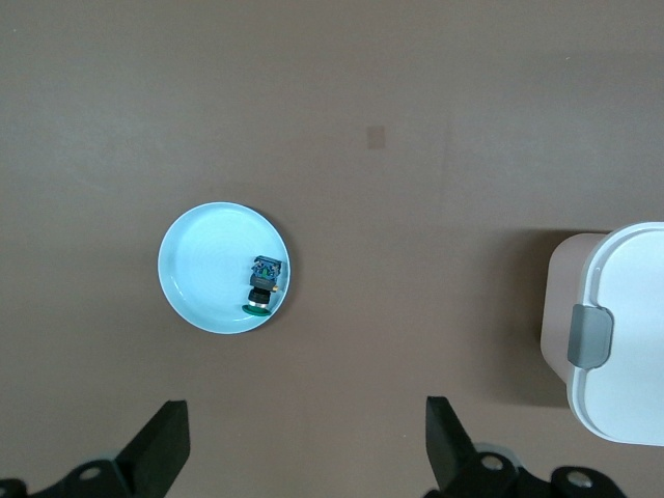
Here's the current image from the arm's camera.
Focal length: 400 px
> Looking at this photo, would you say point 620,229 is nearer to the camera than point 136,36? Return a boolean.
True
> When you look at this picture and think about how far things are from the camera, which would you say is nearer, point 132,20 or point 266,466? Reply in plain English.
Comparing how far point 132,20 and point 266,466 are from the camera, the nearer is point 132,20.
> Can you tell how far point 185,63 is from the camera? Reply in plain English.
The estimated depth of point 185,63 from the camera is 0.533 m.
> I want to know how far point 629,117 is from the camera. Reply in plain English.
Point 629,117 lies at roughly 0.516 m from the camera.
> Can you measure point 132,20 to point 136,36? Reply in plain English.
The distance of point 132,20 from point 136,36 is about 0.021 m.
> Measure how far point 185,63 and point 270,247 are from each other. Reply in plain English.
Measured in 3D, the distance from point 185,63 to point 270,247 is 0.270 m.
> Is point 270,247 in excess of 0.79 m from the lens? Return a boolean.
False
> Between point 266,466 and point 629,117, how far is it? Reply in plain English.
The distance of point 629,117 from point 266,466 is about 0.705 m.
